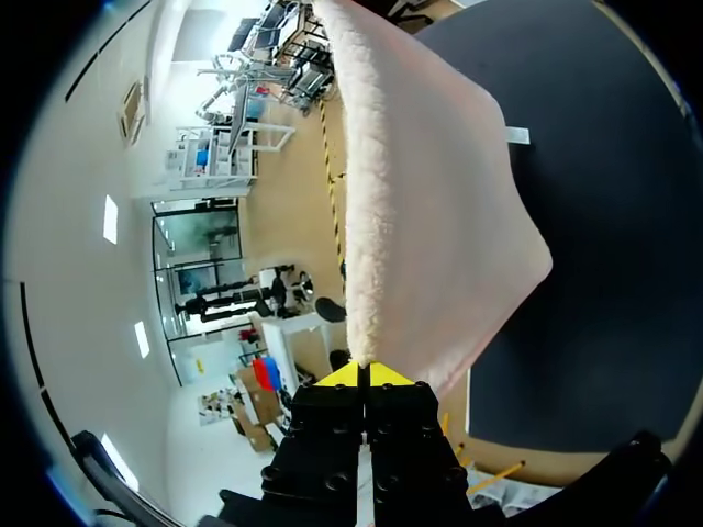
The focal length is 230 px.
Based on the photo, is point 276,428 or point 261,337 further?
point 261,337

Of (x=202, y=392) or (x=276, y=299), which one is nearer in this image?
(x=276, y=299)

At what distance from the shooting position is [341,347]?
2.139 m

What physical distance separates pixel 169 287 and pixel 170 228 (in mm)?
1144

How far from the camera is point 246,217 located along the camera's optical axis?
13.068 feet

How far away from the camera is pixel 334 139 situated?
184.5cm

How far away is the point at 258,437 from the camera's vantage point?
1953mm

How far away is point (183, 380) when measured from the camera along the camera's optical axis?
3.396 meters

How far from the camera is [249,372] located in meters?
2.568

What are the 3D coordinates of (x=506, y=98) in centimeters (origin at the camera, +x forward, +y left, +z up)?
(30.6, -30.1, 35.9)

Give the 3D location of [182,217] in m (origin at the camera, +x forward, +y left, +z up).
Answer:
(3.559, 3.555, 1.084)

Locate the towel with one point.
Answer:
(417,220)

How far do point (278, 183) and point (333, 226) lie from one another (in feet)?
4.438

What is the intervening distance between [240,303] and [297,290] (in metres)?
0.719

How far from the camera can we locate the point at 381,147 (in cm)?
10.5

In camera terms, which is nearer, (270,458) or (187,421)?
(270,458)

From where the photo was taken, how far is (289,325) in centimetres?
152.4

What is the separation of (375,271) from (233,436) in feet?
11.198
